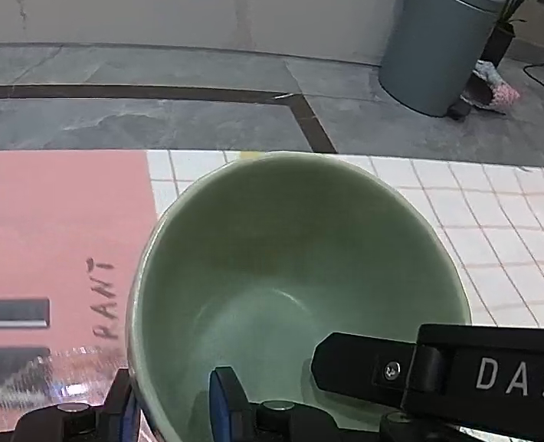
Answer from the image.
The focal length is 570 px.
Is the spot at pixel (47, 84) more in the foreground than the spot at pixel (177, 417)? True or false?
false
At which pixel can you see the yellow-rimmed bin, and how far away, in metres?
The camera can't see the yellow-rimmed bin from here.
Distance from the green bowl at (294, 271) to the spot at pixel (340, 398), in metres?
I'd say 0.04 m.
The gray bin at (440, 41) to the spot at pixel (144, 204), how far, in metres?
Just about 1.23 m.
